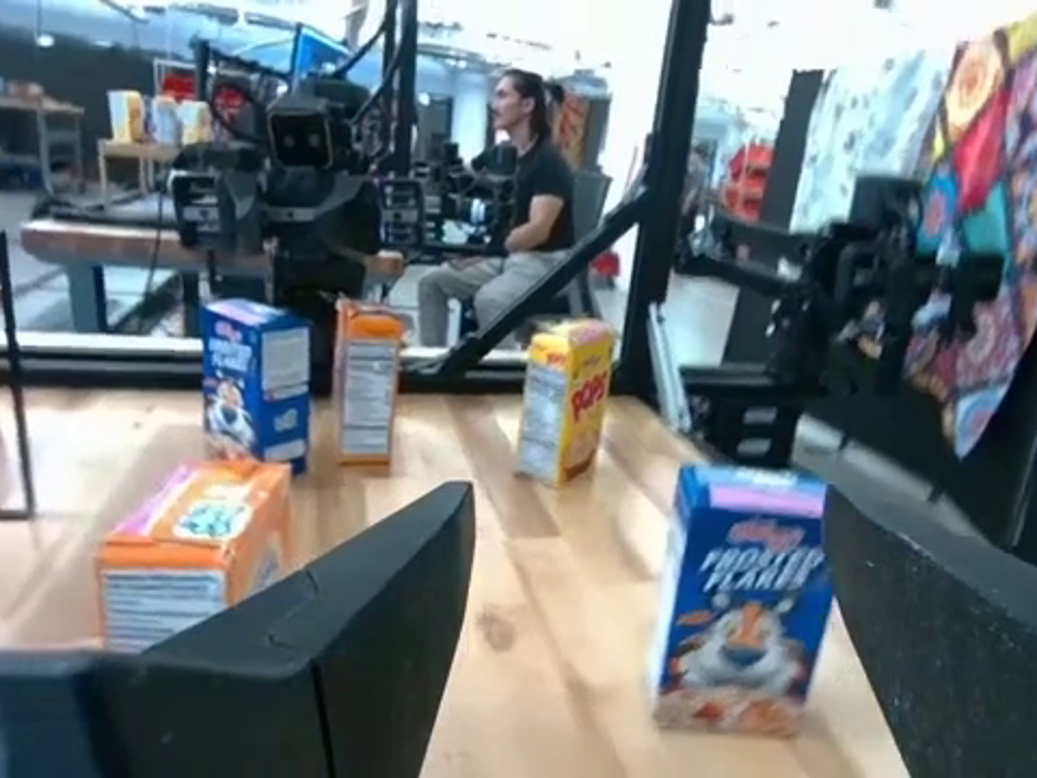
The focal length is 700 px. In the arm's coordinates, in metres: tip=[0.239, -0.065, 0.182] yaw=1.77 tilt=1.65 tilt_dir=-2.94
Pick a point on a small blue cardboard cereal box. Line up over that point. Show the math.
Small blue cardboard cereal box: at (746, 573)
Going straight down, the gripper lands: below the picture
Error right in the picture ~ 0.071 m
Error up in the picture ~ 0.181 m
Picture right, in the arm's axes = (cos(yaw), sin(yaw)) = (cos(1.77), sin(1.77)) = (-0.198, 0.980)
Picture up, in the arm's axes = (-sin(yaw), cos(yaw)) = (-0.980, -0.198)
Move = error right * picture right + error up * picture up = 0.071 * (-0.198, 0.980) + 0.181 * (-0.980, -0.198) = (-0.191, 0.034) m
Target = tip + move = (0.239, -0.065) + (-0.191, 0.034) = (0.048, -0.031) m
Length of the move = sqrt((-0.191)**2 + 0.034**2) = 0.194 m
Lined up before moving (within 0.02 m)? 0.194 >= 0.02, so no
